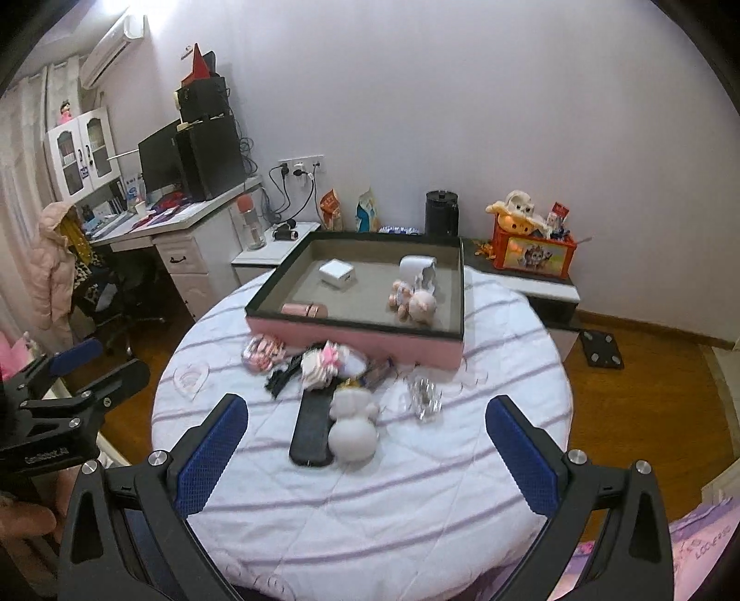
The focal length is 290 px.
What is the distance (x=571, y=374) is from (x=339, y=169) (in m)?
1.448

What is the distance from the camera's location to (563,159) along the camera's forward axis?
2.770ft

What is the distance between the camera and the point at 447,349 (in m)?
0.311

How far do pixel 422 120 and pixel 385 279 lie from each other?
0.903 meters

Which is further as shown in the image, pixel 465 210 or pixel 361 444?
pixel 465 210

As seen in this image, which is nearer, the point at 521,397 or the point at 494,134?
the point at 521,397

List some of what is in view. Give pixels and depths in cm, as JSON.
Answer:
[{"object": "pink box tray", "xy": [356, 333], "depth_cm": 33.2}, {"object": "white cup", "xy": [416, 271], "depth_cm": 41.4}, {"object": "pink bow", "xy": [325, 360], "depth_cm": 30.3}, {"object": "pig doll", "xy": [416, 303], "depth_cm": 36.2}, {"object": "black flat case", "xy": [312, 428], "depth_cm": 28.1}]

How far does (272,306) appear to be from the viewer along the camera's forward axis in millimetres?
427

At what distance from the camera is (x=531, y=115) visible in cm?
77.9

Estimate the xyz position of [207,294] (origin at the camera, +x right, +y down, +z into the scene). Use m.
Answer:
(-0.723, -0.107, 1.176)

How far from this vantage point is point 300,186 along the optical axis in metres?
1.279

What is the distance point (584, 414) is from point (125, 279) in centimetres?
260.2

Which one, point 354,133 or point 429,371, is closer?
point 429,371

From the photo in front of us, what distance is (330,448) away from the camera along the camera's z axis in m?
0.250

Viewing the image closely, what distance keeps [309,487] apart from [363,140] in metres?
1.256

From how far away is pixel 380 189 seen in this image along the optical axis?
1207mm

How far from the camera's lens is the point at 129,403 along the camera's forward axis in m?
1.177

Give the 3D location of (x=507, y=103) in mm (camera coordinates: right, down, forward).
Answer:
(565, -849, 785)
